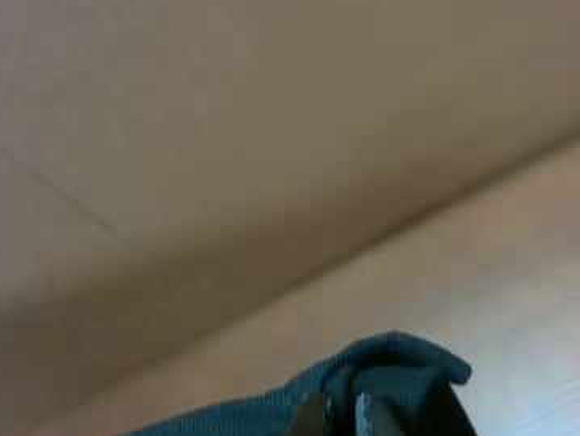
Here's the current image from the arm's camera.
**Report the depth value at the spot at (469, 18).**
44.5 cm.

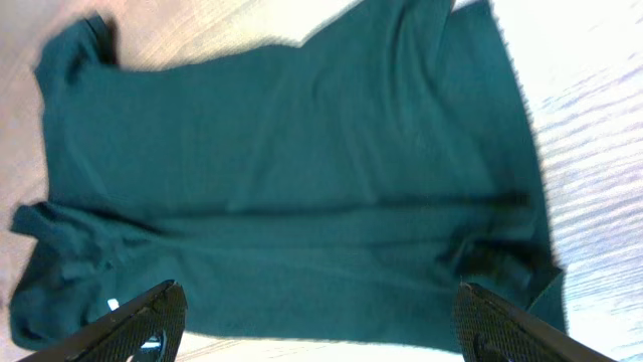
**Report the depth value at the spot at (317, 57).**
27.4 cm.

